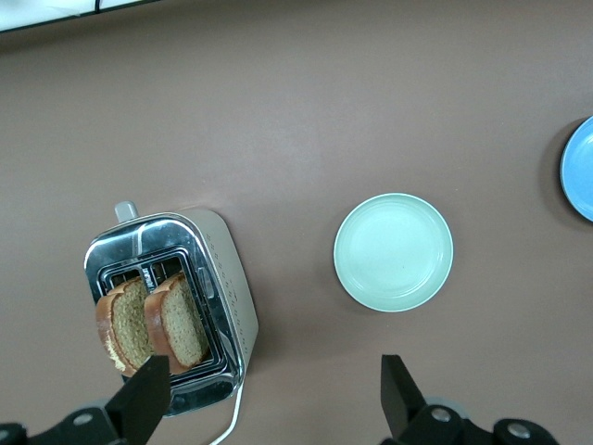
What forward distance along the approach axis separates the fingertips from the toaster at (153, 247)? Answer in inches.
Answer: In the gripper's forward direction, the gap from the tips to the toaster at (153, 247) measures 10.4 in.
How deep is the bread slice at (173, 324) relative to the fingertips, in the gripper's pointing direction? Answer in inches.
Answer: The forward distance from the fingertips along the approach axis to the bread slice at (173, 324) is 9.4 in.
Does the bread slice at (173, 324) appear on the right-hand side relative to the gripper? Answer yes or no.
Answer: no
sideways move needed to align with the toaster at (153, 247)? Answer in inches.
Answer: The horizontal offset in the image from the tool tip to the toaster at (153, 247) is 6.5 in left.
vertical offset of the toaster at (153, 247) from the tool axis in the tool frame? Answer in inches.
Answer: In the wrist camera image, the vertical offset of the toaster at (153, 247) from the gripper's pointing line is 0.5 in up.
